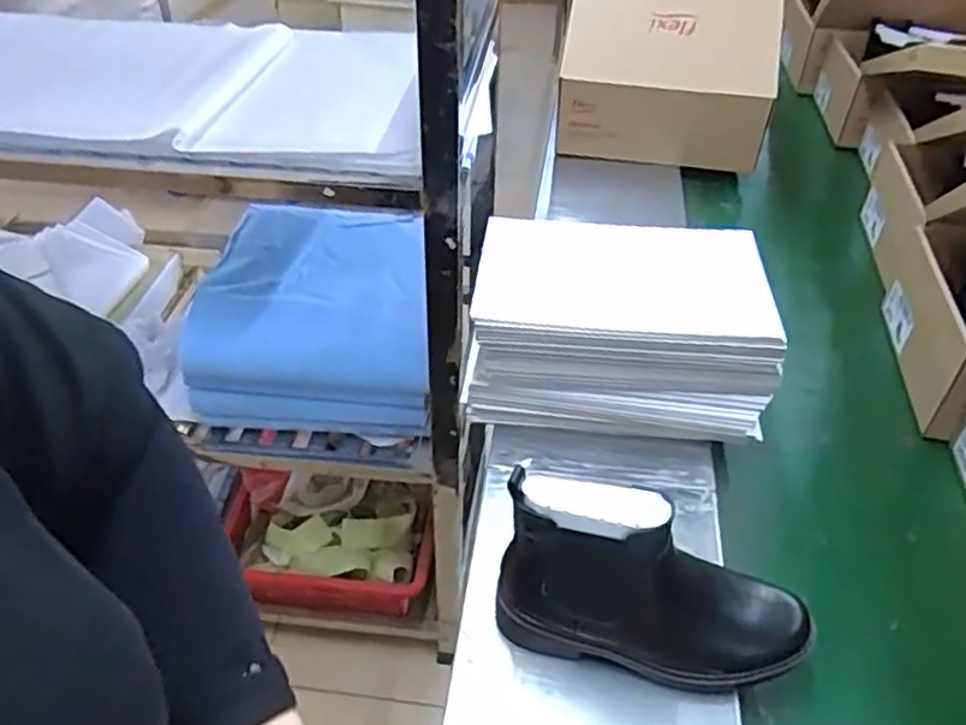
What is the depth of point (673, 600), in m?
0.54
